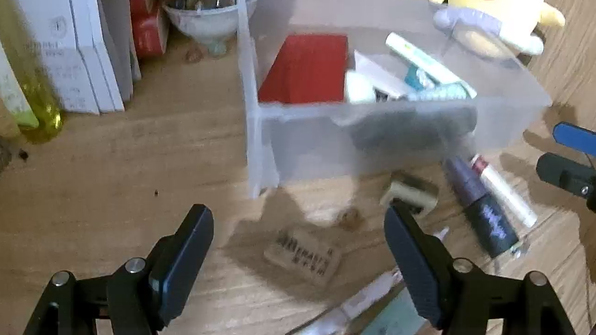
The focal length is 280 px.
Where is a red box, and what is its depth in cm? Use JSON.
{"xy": [304, 68], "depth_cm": 20.4}
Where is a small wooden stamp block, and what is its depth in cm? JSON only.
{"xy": [302, 254], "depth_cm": 14.7}
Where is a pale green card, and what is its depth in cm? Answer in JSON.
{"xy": [385, 333], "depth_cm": 11.7}
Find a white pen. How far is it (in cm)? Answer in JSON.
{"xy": [332, 319], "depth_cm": 12.5}
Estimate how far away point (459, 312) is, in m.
0.050
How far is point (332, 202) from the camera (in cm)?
18.3
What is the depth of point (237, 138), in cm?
20.9
